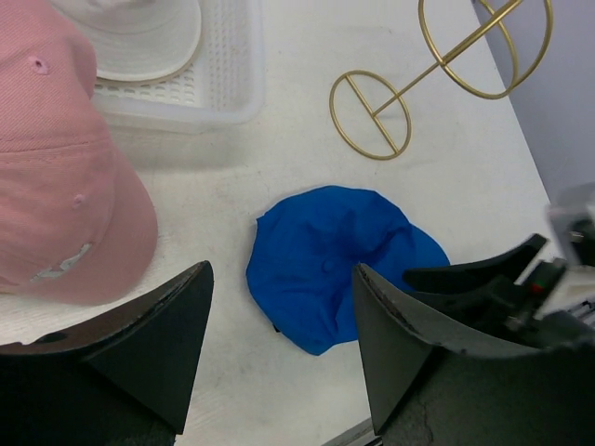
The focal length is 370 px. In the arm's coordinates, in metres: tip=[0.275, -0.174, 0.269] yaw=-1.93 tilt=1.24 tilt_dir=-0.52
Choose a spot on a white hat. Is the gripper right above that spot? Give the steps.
White hat: at (143, 39)
Going straight down, the gripper lands at: (184, 312)
Offset right in the image ≈ -0.079 m
Offset up in the image ≈ 0.255 m
Image right, in the arm's axes = (cos(yaw), sin(yaw)) = (cos(-1.93), sin(-1.93)) = (-0.352, -0.936)
Image up, in the arm's axes = (-sin(yaw), cos(yaw)) = (0.936, -0.352)
Move = offset right · image right + offset up · image up = -0.079 · (-0.352, -0.936) + 0.255 · (0.936, -0.352) = (0.266, -0.016) m
New position = tip + move = (0.275, -0.174) + (0.266, -0.016) = (0.541, -0.190) m
Distance to move = √(0.266² + (-0.016)²) = 0.266 m
Lined up (within 0.02 m)? 0.266 ≥ 0.02, so no
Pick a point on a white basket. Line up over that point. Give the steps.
White basket: at (219, 92)
Going straight down, the gripper lands at: (184, 312)
Offset right in the image ≈ 0.005 m
Offset up in the image ≈ 0.234 m
Image right, in the arm's axes = (cos(yaw), sin(yaw)) = (cos(-1.93), sin(-1.93)) = (-0.352, -0.936)
Image up, in the arm's axes = (-sin(yaw), cos(yaw)) = (0.936, -0.352)
Move = offset right · image right + offset up · image up = 0.005 · (-0.352, -0.936) + 0.234 · (0.936, -0.352) = (0.217, -0.087) m
New position = tip + move = (0.275, -0.174) + (0.217, -0.087) = (0.492, -0.261) m
Distance to move = √(0.217² + (-0.087)²) = 0.234 m
Lined up to begin with (within 0.02 m)? 0.234 ≥ 0.02, so no
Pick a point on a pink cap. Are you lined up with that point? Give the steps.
Pink cap: at (79, 220)
Going straight down, the gripper lands at: (184, 312)
Offset right in the image ≈ -0.085 m
Offset up in the image ≈ 0.030 m
Image right, in the arm's axes = (cos(yaw), sin(yaw)) = (cos(-1.93), sin(-1.93)) = (-0.352, -0.936)
Image up, in the arm's axes = (-sin(yaw), cos(yaw)) = (0.936, -0.352)
Move = offset right · image right + offset up · image up = -0.085 · (-0.352, -0.936) + 0.030 · (0.936, -0.352) = (0.058, 0.069) m
New position = tip + move = (0.275, -0.174) + (0.058, 0.069) = (0.333, -0.105) m
Distance to move = √(0.058² + 0.069²) = 0.090 m
Lined up (within 0.02 m)? 0.090 ≥ 0.02, so no
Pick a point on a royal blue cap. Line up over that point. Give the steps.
Royal blue cap: at (327, 229)
Going straight down, the gripper lands at: (184, 312)
Offset right in the image ≈ 0.131 m
Offset up in the image ≈ 0.089 m
Image right, in the arm's axes = (cos(yaw), sin(yaw)) = (cos(-1.93), sin(-1.93)) = (-0.352, -0.936)
Image up, in the arm's axes = (-sin(yaw), cos(yaw)) = (0.936, -0.352)
Move = offset right · image right + offset up · image up = 0.131 · (-0.352, -0.936) + 0.089 · (0.936, -0.352) = (0.037, -0.154) m
New position = tip + move = (0.275, -0.174) + (0.037, -0.154) = (0.312, -0.328) m
Distance to move = √(0.037² + (-0.154)²) = 0.158 m
Lined up to begin with (within 0.02 m)? 0.158 ≥ 0.02, so no
